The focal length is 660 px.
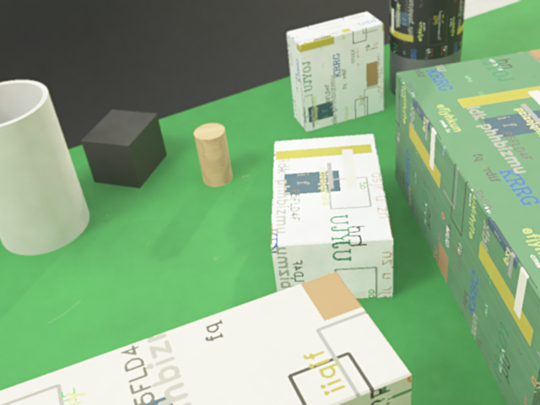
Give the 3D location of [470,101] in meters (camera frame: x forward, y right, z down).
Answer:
(0.403, 0.120, -0.060)

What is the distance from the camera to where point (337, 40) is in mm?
520

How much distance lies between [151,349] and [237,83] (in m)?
0.77

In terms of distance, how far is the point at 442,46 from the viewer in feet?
1.79

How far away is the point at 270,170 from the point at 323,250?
15.3 cm

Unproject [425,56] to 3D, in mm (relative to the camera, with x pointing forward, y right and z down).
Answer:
(551, 127, -120)

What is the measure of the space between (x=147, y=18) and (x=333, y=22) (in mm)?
417

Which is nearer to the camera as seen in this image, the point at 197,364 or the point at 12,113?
the point at 197,364

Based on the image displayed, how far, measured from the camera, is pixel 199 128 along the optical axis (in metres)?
0.50

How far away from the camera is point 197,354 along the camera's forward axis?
0.26 m

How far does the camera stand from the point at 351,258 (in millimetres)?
382

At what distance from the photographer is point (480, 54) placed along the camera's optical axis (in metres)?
0.64

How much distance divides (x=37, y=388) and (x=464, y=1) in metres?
0.44

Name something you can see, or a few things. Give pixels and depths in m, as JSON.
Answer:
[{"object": "mug", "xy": [11, 168], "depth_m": 0.424}, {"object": "block", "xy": [125, 148], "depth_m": 0.497}, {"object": "cylinder", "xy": [213, 154], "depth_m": 0.493}, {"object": "box", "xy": [337, 70], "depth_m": 0.535}]

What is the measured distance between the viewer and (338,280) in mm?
289

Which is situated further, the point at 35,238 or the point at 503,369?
the point at 35,238

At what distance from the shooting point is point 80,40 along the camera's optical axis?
85.6cm

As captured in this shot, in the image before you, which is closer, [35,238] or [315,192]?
[315,192]
